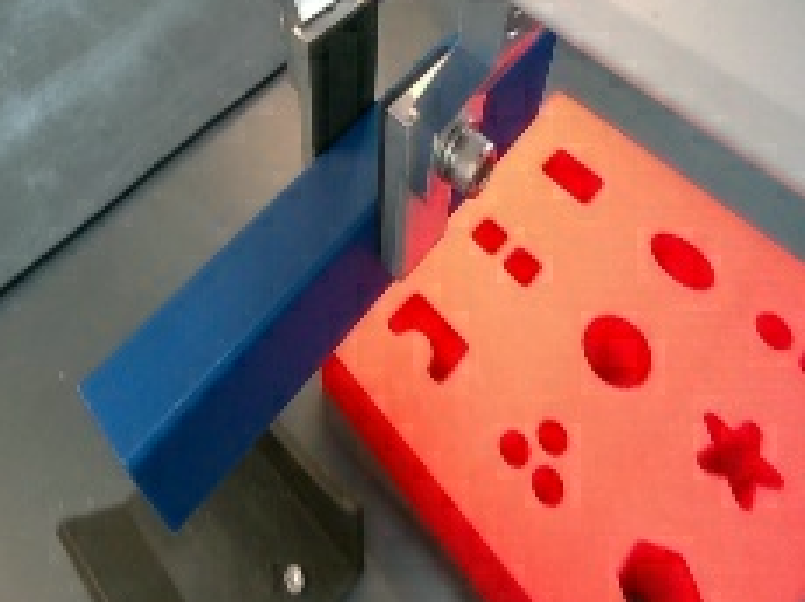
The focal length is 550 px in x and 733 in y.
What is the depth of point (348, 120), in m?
0.157
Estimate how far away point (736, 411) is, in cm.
27.6
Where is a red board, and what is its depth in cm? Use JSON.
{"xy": [593, 393], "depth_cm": 28.4}
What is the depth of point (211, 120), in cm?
46.2
